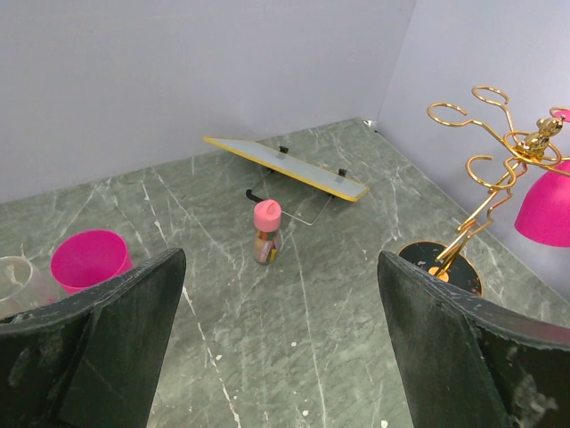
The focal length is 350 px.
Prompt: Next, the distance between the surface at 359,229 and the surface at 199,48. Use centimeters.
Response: ~45.1 cm

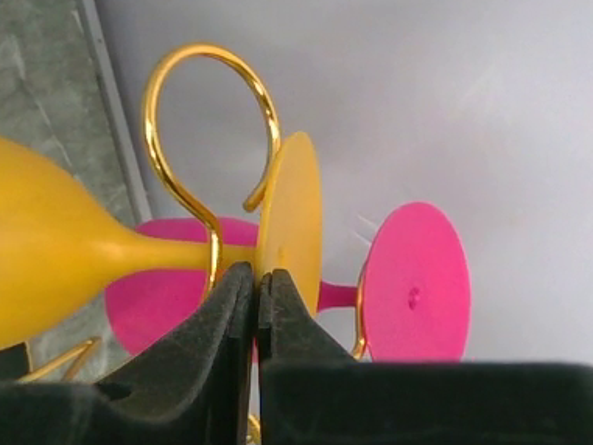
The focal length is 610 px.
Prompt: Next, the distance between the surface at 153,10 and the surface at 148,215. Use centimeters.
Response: ~16.9 cm

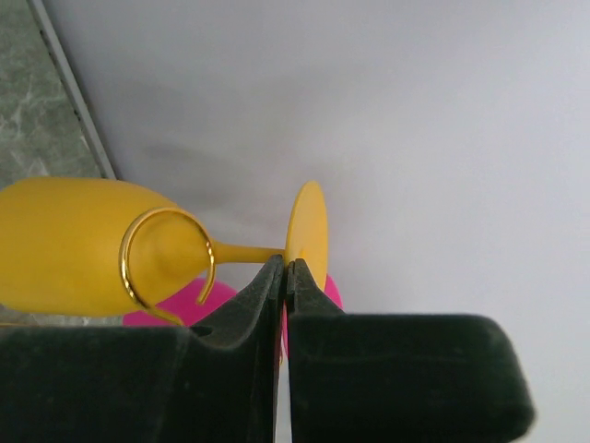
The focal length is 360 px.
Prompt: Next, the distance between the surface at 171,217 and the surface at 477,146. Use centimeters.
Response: ~22.7 cm

